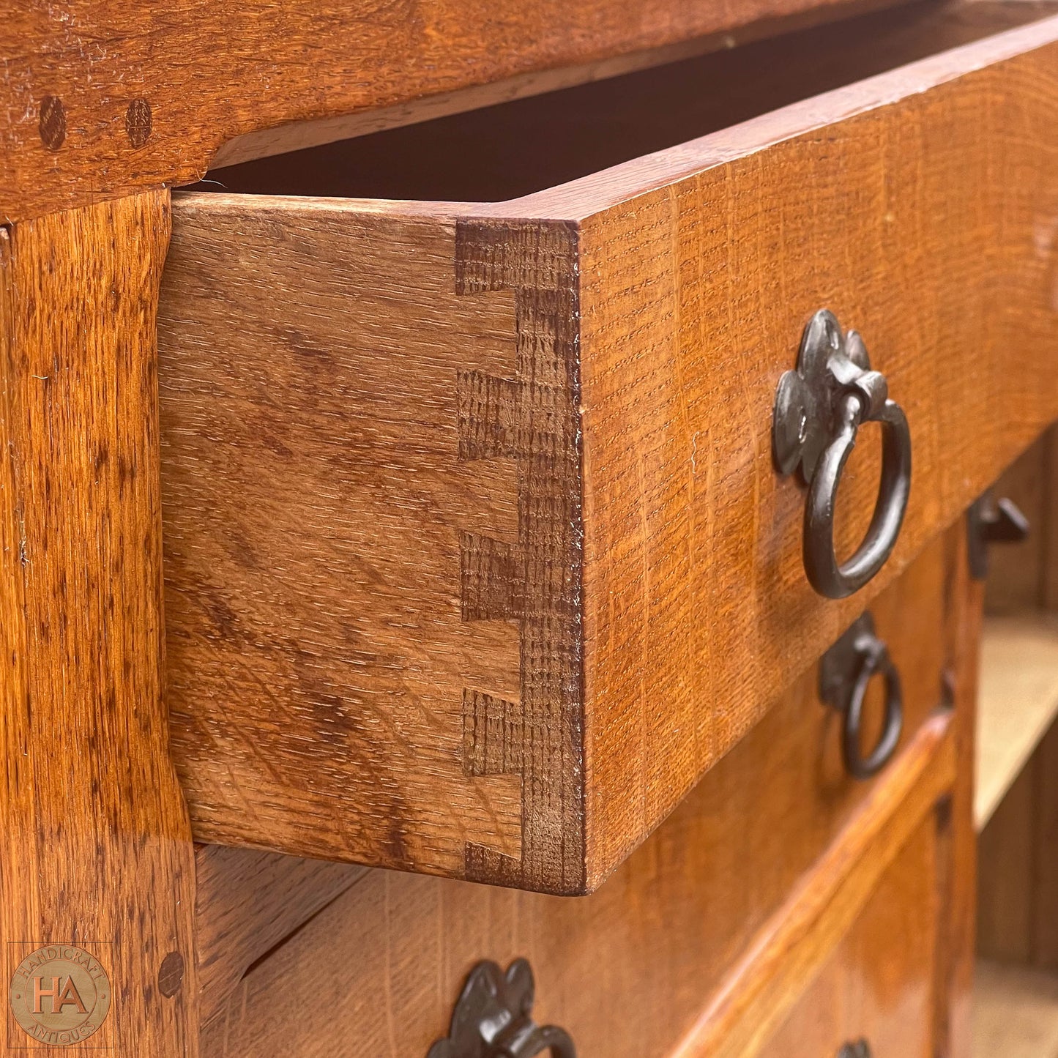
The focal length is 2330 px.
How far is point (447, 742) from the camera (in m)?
0.53
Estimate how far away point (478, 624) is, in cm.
51.5
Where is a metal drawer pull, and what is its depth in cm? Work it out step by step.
Location: (831, 442)
Edges: (824, 309), (854, 591)
Size in the image = sqrt((854 - 824)^2 + (591 - 309)^2) = 284 px
Actual size: about 7.3 cm
Depth = focal length * actual size / size in the image = 2330 * 7.3 / 284 = 59.9 cm
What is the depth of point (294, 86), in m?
0.55
